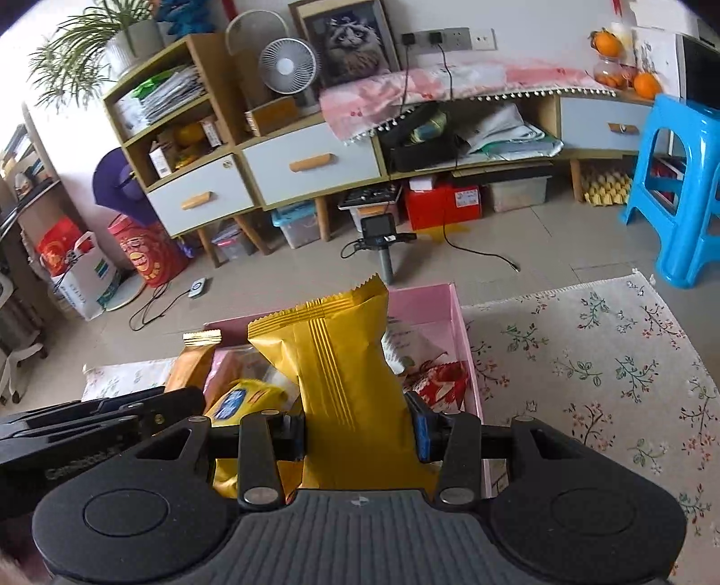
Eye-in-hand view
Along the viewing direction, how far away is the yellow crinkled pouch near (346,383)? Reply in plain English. Measured from the camera, the yellow crinkled pouch near (346,383) is 113 millimetres away.
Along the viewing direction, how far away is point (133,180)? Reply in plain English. Measured from the camera, point (133,180) is 949 millimetres away.
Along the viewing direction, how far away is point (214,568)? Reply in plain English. Measured from the camera, point (214,568) is 33 millimetres away.
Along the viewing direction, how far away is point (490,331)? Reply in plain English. Measured from the camera, point (490,331) is 280 millimetres away.
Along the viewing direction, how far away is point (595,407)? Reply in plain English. Measured from the camera, point (595,407) is 197 millimetres away.
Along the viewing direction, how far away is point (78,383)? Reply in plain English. Measured from the camera, point (78,383) is 962 millimetres away.
